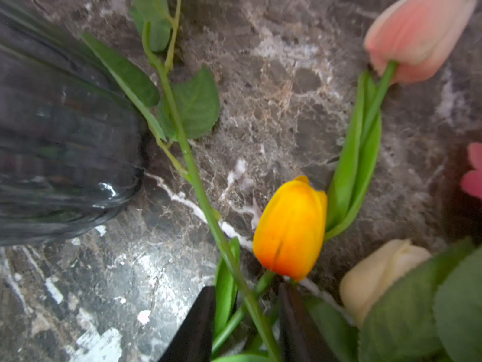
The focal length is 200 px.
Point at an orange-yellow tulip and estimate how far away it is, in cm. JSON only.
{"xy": [288, 237], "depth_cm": 9.2}
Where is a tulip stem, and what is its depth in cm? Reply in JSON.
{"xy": [391, 67], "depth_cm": 10.4}
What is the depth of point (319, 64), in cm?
12.6
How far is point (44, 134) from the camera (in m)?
0.071
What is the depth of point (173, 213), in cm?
13.2
